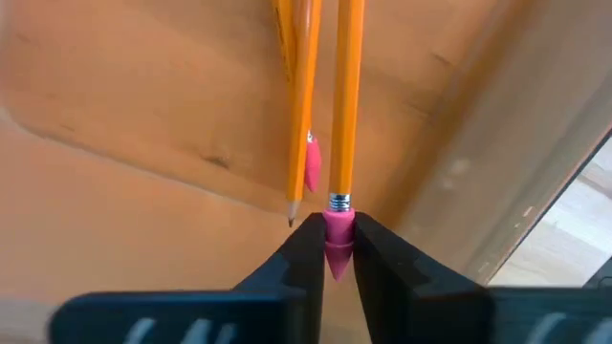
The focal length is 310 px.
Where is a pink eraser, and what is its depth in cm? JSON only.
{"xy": [313, 152], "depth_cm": 14.4}
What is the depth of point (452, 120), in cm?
15.4
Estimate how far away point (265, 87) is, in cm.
13.5
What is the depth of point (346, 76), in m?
0.094
